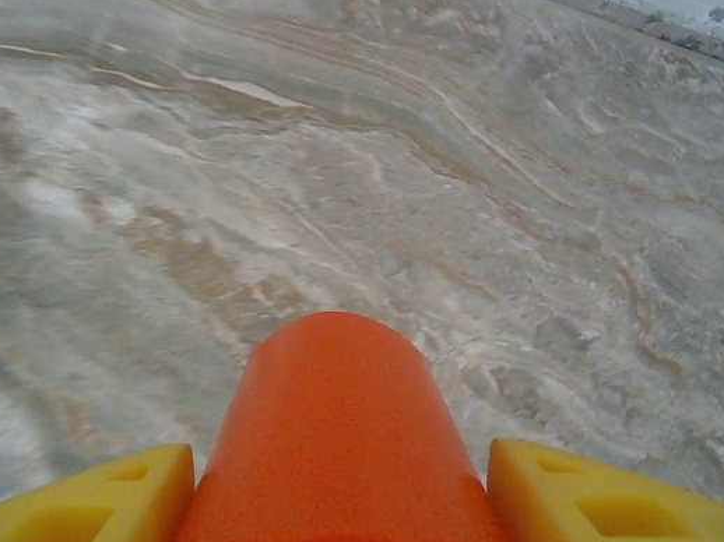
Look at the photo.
Point (495, 194) closer than the orange cylindrical bottle near (336, 458)?
no
Checking: how far is point (491, 50) from my camera right now? Roughly is fine. Reply in plain English.
Point (491, 50) appears at a camera distance of 32 centimetres.
Check if point (482, 403) is closer to camera than point (468, 534).
no
Is the gap between the camera and point (262, 383) smaller than 20 centimetres?
yes
